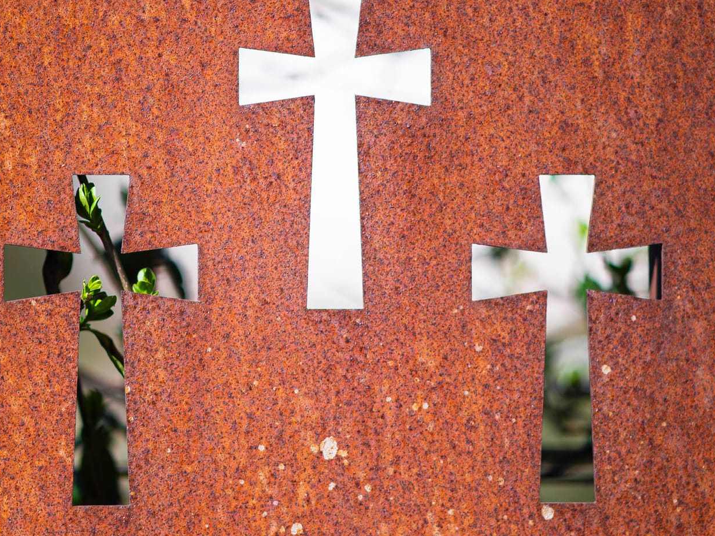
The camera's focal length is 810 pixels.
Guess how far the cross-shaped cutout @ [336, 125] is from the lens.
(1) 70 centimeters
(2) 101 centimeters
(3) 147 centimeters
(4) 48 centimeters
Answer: (4)
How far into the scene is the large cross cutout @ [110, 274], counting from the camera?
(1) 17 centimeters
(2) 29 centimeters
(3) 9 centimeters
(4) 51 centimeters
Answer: (4)
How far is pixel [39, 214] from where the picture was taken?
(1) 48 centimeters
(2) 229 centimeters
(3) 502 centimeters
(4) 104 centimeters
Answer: (1)
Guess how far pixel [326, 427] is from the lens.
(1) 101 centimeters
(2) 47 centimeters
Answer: (2)
